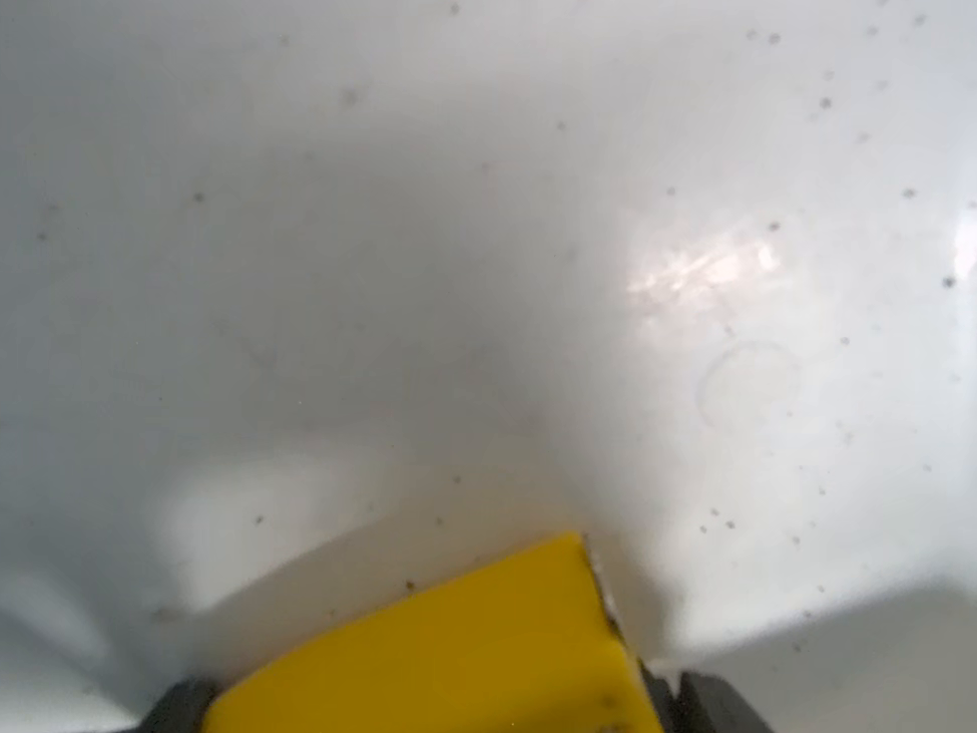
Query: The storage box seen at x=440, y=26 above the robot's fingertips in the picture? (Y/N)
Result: Y
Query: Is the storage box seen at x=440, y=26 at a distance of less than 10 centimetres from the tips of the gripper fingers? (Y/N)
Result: Y
